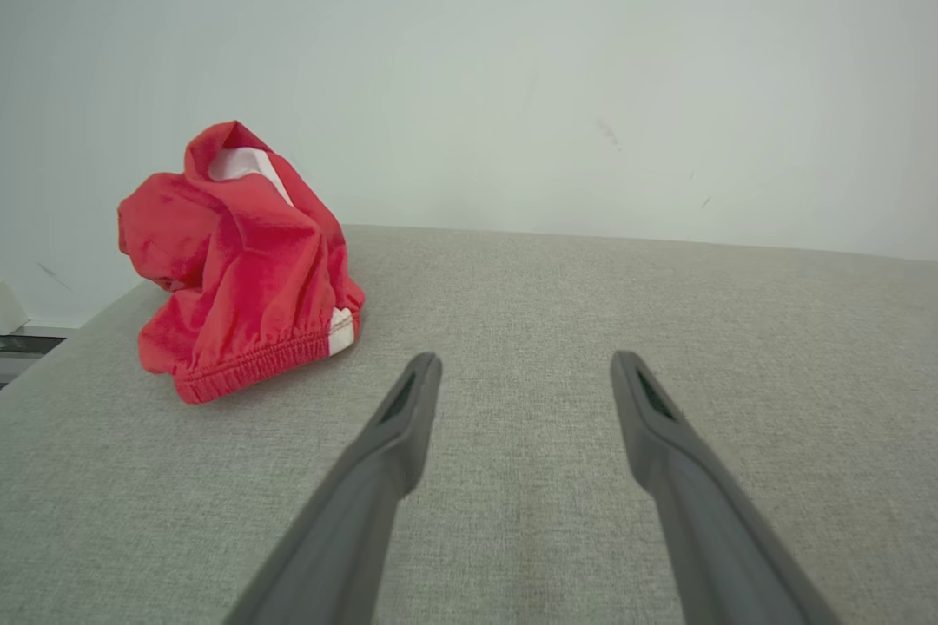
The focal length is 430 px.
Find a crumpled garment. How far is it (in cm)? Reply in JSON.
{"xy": [237, 269], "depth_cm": 23.3}
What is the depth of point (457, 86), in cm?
54.7
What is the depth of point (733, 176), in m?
0.614
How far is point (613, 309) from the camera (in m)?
0.310
